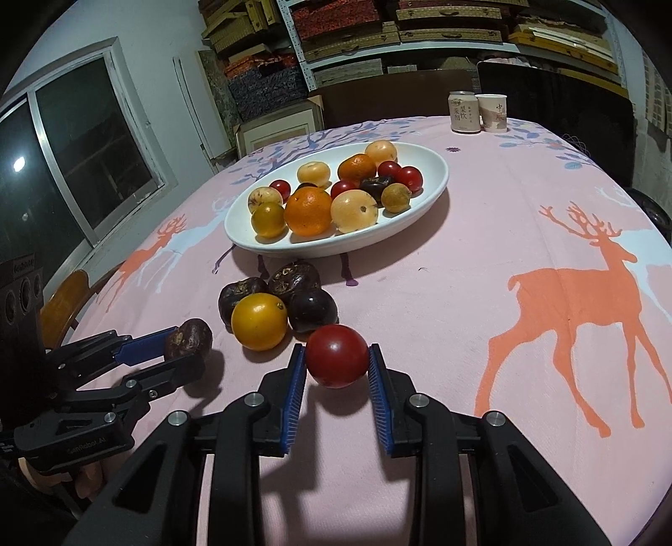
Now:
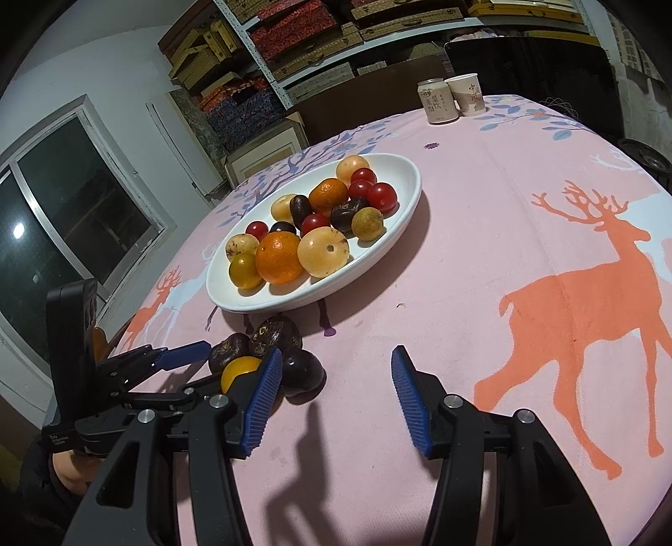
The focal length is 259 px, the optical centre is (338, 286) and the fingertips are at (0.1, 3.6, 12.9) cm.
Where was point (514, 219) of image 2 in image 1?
[524, 221]
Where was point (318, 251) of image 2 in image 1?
[353, 208]
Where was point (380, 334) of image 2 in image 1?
[402, 290]
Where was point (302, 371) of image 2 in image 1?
[320, 309]
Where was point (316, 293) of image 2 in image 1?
[340, 244]
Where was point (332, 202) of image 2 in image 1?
[362, 174]
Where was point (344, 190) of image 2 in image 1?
[374, 166]
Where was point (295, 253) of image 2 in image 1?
[327, 207]
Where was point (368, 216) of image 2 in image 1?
[399, 190]
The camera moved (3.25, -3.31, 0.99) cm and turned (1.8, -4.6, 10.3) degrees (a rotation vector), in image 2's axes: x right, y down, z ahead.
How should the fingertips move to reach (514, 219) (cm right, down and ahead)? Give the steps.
Same point in image 1: (524, 221)
Lens distortion: too large to triangulate
Depth ≈ 17.3 cm
Right of the camera ≈ 14.6 cm
Down from the camera ≈ -5.6 cm
From the fingertips = (right, down, depth) − fingertips = (14.6, -5.6, 17.3) − (0.1, 3.6, 12.9) = (14.5, -9.2, 4.4) cm
Between the fingers? no
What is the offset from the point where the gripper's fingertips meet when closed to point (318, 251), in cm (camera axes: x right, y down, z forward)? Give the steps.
Same point in image 1: (353, 208)
Lens distortion: small
Without the rotation = (353, 208) rotated by (-1.8, 4.6, -10.3) degrees = (360, 213)
Disparity in x = 360 − 318 = 42 px
Pixels from centre = 360 − 338 = 22 px
Depth = (focal length × move right − pixels from centre × move ahead) / disparity = (259 × 3.25 − 22 × 0.99) / 42 = (841.75 − 21.78) / 42 = 819.97 / 42 = 19.5 cm
Right of the camera = (x − centre x) × depth / focal length = (318 − 338) × 19.5 / 259 = -1.5 cm
Down from the camera = (y − centre y) × depth / focal length = (251 − 286) × 19.5 / 259 = -2.6 cm
From the fingertips = (right, down, depth) − fingertips = (-1.5, -2.6, 19.5) − (0.1, 3.6, 12.9) = (-1.6, -6.2, 6.6) cm
Between the fingers? no
